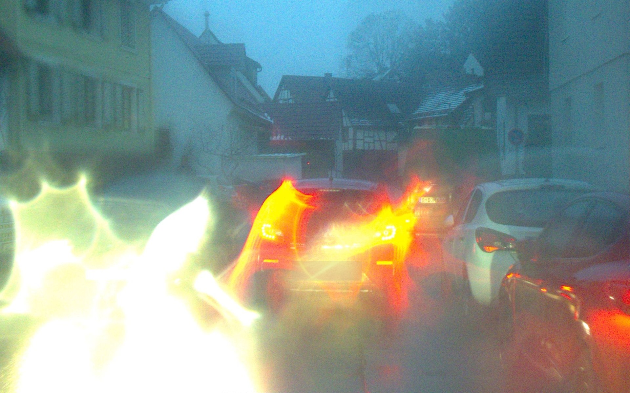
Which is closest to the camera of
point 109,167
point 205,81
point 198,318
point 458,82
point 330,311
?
point 330,311

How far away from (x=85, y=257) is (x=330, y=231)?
10.6 ft

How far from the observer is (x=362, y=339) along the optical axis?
11483mm

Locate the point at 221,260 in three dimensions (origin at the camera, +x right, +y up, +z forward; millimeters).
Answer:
(-1091, -813, 13476)

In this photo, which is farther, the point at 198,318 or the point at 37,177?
the point at 37,177

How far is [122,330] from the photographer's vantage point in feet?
42.9

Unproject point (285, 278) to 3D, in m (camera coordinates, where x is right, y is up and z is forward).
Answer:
(-0.28, -0.89, 11.66)

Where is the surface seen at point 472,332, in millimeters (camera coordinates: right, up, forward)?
(1537, -1349, 10870)

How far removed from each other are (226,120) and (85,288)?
4339 centimetres

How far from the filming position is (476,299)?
11.0 meters

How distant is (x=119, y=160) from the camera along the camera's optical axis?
116 ft

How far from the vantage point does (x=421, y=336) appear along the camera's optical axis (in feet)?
35.6

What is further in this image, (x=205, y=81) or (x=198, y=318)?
(x=205, y=81)

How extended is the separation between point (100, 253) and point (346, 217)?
10.6ft

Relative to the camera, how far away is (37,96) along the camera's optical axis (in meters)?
29.9

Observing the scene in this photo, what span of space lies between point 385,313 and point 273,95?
61.9m

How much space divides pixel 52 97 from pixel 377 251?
841 inches

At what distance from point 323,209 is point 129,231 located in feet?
8.93

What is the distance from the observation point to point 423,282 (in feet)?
38.0

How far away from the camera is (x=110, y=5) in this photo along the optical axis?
34827mm

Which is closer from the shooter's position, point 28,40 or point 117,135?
point 28,40

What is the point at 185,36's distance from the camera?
56238 millimetres

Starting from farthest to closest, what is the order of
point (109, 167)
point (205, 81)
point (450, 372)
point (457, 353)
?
point (205, 81) > point (109, 167) > point (457, 353) > point (450, 372)
